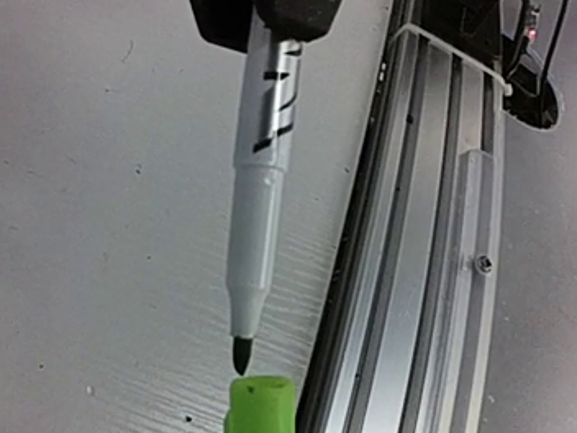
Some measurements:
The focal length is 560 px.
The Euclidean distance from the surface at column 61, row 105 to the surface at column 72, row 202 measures 5.6 centimeters.
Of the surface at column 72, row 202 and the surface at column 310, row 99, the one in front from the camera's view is the surface at column 72, row 202.
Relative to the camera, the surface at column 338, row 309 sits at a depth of 29.3 centimeters.
